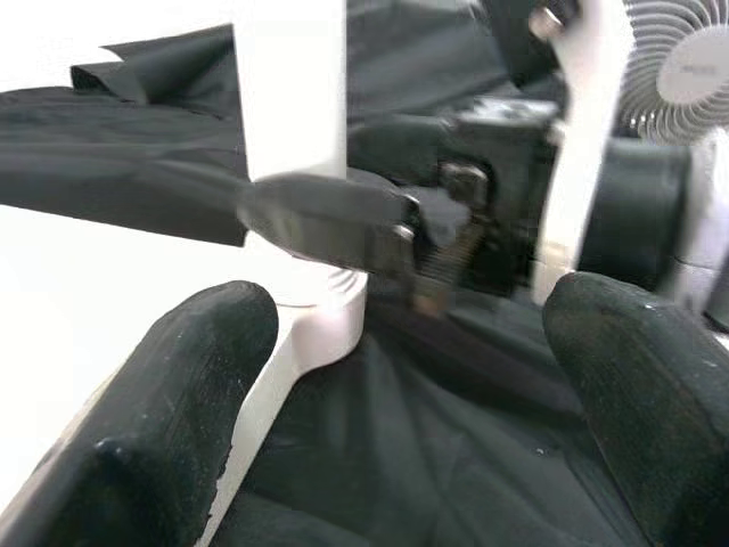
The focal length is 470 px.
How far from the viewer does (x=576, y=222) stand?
110mm

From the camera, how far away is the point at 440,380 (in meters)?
0.21

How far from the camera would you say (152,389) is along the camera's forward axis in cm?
6.0

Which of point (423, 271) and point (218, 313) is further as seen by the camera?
point (423, 271)

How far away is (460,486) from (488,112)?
130 mm

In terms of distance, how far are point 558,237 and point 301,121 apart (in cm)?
8.4

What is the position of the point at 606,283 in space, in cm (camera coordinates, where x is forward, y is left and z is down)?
(8.4, -4.3, 0.2)

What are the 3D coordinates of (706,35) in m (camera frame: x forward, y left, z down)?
(0.358, -0.263, -0.185)

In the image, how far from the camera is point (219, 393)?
7.1 centimetres

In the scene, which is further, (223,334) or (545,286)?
(545,286)

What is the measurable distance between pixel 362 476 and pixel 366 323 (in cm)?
8.3

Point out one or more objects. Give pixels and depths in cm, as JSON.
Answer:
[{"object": "leg socket", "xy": [325, 308], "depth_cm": 18.4}]

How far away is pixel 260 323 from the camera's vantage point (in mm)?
92

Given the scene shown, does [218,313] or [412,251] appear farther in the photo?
[412,251]

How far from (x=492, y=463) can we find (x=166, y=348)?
0.494 feet

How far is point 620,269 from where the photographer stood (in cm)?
11.9

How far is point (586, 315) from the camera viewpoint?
0.08 meters

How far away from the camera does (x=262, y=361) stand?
0.310 ft
